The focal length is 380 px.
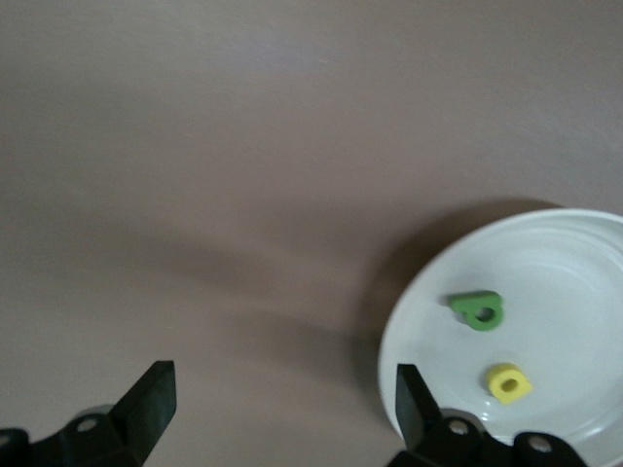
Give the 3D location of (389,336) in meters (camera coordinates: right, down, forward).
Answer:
(0.046, 0.062, 0.230)

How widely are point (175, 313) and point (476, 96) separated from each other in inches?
9.09

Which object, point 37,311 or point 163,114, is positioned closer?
point 163,114

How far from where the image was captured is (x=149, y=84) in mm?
213

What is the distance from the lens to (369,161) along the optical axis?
0.223 meters

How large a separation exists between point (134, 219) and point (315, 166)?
118 millimetres

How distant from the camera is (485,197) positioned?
0.228m

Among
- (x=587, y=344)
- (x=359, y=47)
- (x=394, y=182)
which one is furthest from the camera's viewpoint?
(x=587, y=344)

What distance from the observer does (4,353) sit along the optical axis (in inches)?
10.38

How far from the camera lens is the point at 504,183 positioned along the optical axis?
22.5cm

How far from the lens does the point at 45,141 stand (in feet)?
0.729

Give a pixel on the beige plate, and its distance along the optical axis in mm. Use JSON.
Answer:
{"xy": [545, 272], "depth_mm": 236}

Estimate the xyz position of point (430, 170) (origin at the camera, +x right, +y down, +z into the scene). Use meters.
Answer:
(0.069, -0.038, 0.224)

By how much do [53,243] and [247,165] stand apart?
13.8cm

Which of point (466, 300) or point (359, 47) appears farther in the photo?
point (466, 300)

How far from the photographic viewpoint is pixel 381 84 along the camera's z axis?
21.1cm

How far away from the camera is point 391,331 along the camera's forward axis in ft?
0.750

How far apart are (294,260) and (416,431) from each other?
0.139 m
